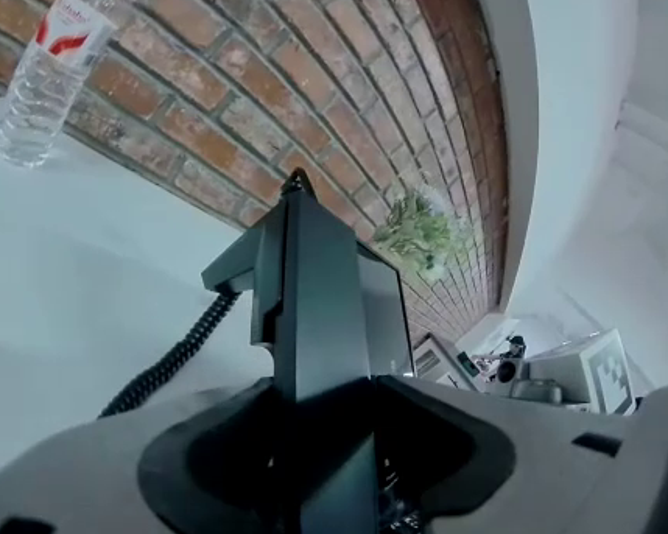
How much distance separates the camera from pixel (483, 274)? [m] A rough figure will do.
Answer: It's roughly 1.37 m from the lens.
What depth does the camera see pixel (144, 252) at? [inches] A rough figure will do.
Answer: Depth: 8 in.
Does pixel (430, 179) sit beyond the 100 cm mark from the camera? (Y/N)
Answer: N
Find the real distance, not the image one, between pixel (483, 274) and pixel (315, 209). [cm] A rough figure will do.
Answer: Straight line: 158 cm.
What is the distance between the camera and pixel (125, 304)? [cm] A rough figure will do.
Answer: About 15 cm.
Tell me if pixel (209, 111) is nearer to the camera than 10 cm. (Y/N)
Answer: N
